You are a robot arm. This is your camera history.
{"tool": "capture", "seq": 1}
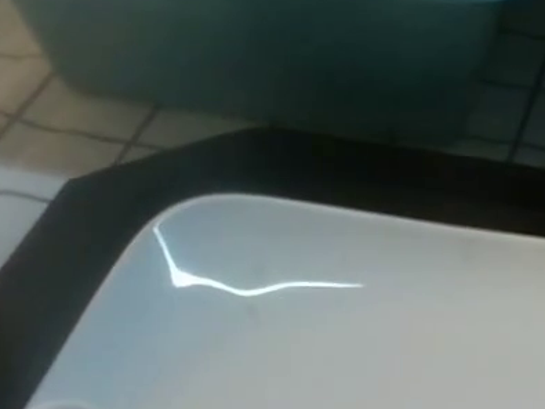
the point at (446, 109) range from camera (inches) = 18.5
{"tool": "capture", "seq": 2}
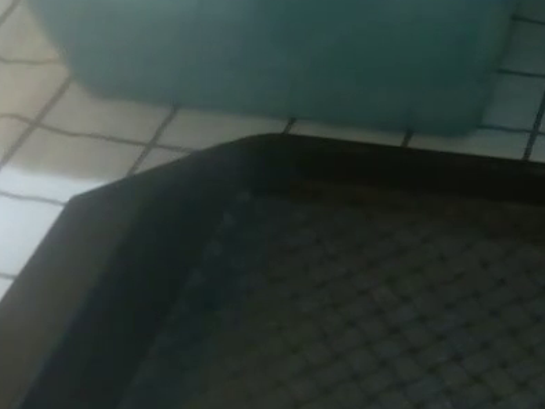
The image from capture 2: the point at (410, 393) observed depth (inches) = 15.5
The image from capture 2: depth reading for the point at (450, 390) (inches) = 15.4
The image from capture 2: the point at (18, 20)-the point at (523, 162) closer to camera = point at (523, 162)
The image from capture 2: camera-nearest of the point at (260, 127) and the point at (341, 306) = point at (341, 306)
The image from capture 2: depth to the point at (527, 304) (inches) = 16.3
